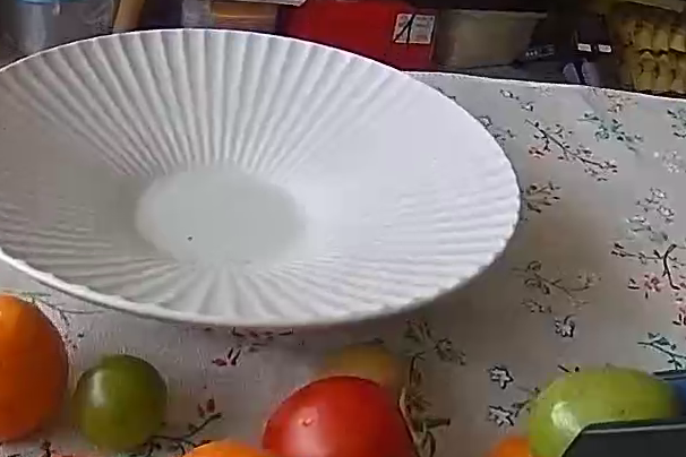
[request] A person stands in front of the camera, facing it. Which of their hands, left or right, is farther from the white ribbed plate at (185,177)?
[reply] left
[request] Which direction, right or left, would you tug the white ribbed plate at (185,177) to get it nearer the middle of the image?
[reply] right
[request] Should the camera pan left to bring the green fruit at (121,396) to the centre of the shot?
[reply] yes
